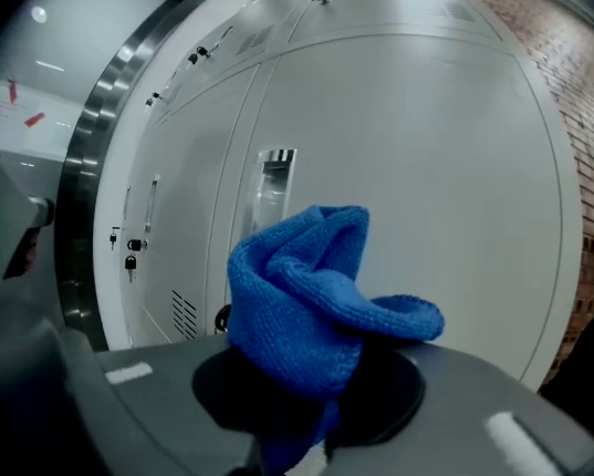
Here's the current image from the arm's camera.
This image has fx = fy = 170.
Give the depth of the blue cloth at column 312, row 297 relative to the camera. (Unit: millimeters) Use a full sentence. The depth of the blue cloth at column 312, row 297 is 58mm.
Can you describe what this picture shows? A gripper holds a bunched-up blue cloth in front of pale grey metal lockers or cabinets, some with keys hanging from their locks.
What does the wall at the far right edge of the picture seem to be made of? Reddish-brown brick
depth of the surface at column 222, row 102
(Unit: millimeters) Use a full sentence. The scene depth at the surface at column 222, row 102 is 181mm.
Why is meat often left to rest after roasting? So it keeps its juices
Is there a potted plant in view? No, there is no potted plant in view.
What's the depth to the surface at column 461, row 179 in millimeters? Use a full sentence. The estimated depth of the surface at column 461, row 179 from the camera is 68mm.
